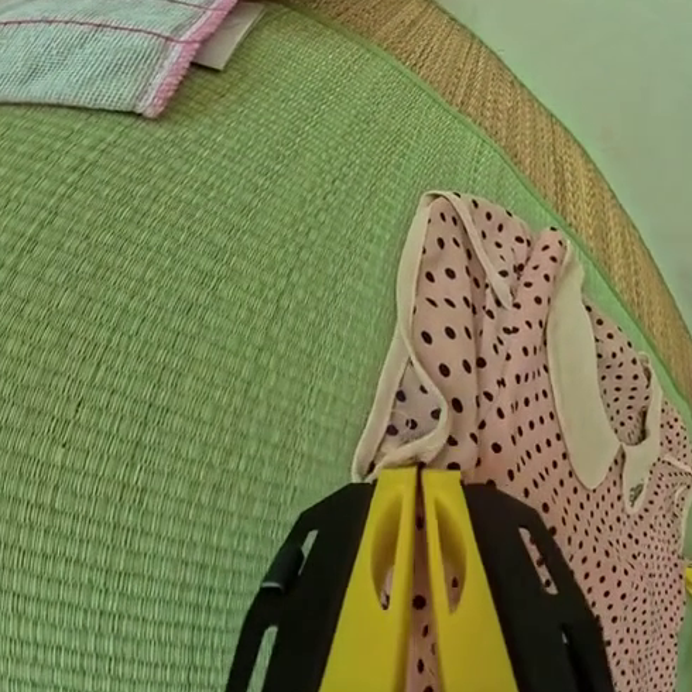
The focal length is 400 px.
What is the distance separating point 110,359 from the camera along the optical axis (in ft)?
0.683

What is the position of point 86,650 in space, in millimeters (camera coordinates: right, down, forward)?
(-143, 135, 141)

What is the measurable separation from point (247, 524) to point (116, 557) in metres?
0.076

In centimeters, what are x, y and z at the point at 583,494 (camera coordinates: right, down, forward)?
(28.5, 16.4, 39.6)

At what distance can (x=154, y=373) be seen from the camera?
0.218 m

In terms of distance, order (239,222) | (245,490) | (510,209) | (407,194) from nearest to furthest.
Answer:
(245,490) → (239,222) → (407,194) → (510,209)

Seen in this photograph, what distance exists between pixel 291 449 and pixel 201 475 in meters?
0.058

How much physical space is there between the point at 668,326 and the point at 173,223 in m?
1.161

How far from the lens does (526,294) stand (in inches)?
16.04

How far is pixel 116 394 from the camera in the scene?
20.3 centimetres

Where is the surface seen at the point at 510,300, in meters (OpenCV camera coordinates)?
(0.164, -0.054, 0.395)

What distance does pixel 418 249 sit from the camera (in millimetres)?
347

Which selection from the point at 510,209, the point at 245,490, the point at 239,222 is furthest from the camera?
the point at 510,209

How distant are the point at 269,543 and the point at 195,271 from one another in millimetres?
172

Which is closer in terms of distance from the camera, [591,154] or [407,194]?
[407,194]

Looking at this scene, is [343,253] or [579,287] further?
[579,287]

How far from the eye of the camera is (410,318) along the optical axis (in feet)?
1.057

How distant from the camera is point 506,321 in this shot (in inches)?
15.32

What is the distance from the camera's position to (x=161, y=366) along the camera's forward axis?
221 millimetres

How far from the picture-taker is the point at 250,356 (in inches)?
9.90

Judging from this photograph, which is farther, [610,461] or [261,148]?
[610,461]

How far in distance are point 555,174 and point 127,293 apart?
71.6 cm

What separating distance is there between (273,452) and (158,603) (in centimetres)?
10.9
